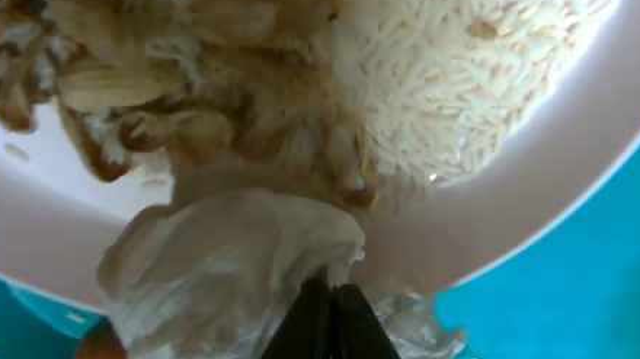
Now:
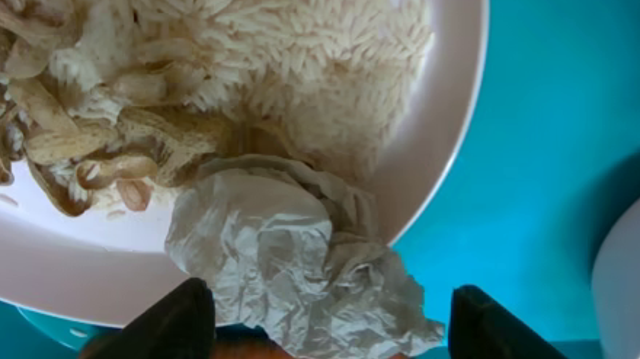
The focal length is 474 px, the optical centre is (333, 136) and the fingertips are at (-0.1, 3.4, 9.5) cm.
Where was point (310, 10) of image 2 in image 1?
out of view
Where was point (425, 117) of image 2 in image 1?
[574, 103]
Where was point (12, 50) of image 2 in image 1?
out of view
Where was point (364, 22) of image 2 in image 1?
out of view
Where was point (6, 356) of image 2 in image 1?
out of view
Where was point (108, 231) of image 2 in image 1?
[136, 203]
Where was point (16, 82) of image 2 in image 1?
out of view
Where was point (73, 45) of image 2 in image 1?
out of view
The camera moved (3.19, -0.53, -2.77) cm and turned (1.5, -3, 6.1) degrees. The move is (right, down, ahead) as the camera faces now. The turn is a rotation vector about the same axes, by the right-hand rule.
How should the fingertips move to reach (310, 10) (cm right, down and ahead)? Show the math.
Match in image 1: out of view, so can't triangulate
Depth ≈ 11.4 cm
Right of the camera = (x − centre x) × depth ÷ focal length = (310 − 333) × 11.4 ÷ 474 = -0.6 cm
Down from the camera = (y − centre y) × depth ÷ focal length = (10 − 136) × 11.4 ÷ 474 = -3.0 cm
Offset = (right, down, depth) − fingertips = (-0.6, -3.0, 11.4) − (-0.1, 3.4, 9.5) = (-0.5, -6.4, 1.9) cm
If I closed now, would that point be between the fingertips? no
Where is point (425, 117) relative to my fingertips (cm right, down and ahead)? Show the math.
Match in image 1: (574, 103)
Lens distortion: small
With the camera's turn undone = (574, 103) rotated by (-1.5, 3, -6.1) degrees = (601, 87)
Disparity in x = 601 − 425 = 176 px
Pixels from centre = 601 − 333 = 268 px
Depth = (focal length × move right − pixels from centre × move ahead) ÷ disparity = (474 × 3.19 − 268 × (-2.77)) ÷ 176 = (1512.06 − (-742.36)) ÷ 176 = 2254.42 ÷ 176 = 12.8 cm
Right of the camera = (x − centre x) × depth ÷ focal length = (425 − 333) × 12.8 ÷ 474 = 2.5 cm
Down from the camera = (y − centre y) × depth ÷ focal length = (117 − 136) × 12.8 ÷ 474 = -0.5 cm
Offset = (right, down, depth) − fingertips = (2.5, -0.5, 12.8) − (-0.1, 3.4, 9.5) = (2.6, -3.9, 3.3) cm
If I closed now, would that point be between the fingertips? no
